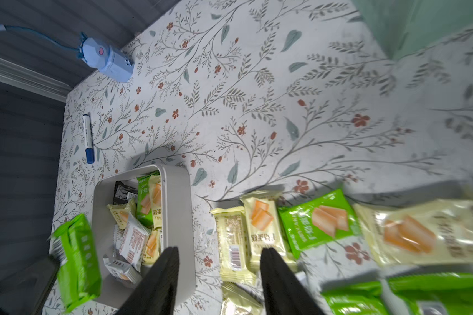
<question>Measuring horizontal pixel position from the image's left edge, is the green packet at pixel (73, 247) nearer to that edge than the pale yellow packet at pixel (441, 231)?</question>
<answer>Yes</answer>
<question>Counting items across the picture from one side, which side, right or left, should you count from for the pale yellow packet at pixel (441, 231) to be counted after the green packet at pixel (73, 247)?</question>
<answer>Left</answer>
